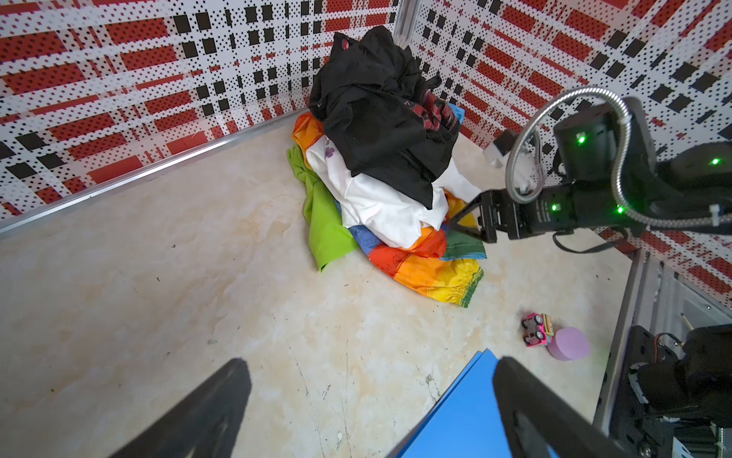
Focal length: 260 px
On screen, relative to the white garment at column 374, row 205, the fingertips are lower.
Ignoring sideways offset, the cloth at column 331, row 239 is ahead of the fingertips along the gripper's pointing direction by 284 mm.
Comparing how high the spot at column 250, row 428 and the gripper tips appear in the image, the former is lower.
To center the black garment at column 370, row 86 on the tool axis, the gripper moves 4 mm right and 89 mm up.
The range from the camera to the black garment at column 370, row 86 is 344 mm.
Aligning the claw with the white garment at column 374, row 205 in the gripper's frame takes 11 mm right and 56 mm down.
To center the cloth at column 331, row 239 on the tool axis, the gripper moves 55 mm left and 107 mm down.
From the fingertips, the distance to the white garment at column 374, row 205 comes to 290 mm.
